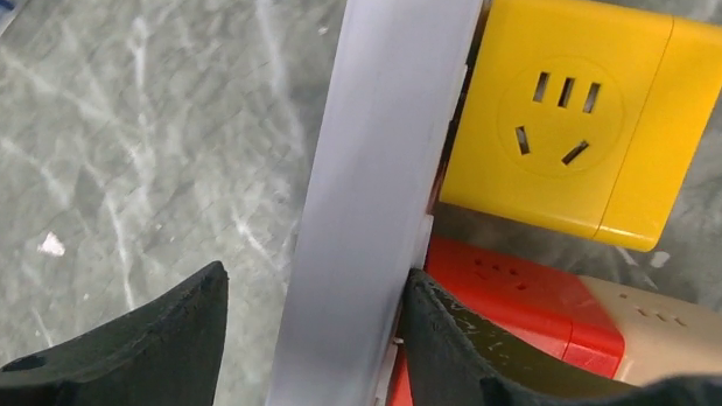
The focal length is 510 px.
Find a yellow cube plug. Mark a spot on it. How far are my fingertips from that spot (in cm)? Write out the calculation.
Where the fingertips would meet: pixel (315, 273), depth ≈ 14.9 cm
Yellow cube plug: pixel (600, 76), depth ≈ 12.6 cm
Forward = object depth - fingertip depth = 12.6 - 14.9 = -2.3 cm
Right of the fingertips ≈ 7.2 cm
Down from the fingertips ≈ -5.2 cm
Total distance = √(forward² + right² + down²) = √((-2.3)² + 7.2² + (-5.2)²) = 9.2 cm
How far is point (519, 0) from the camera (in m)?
0.126
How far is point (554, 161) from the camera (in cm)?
13.2
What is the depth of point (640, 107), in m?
0.125
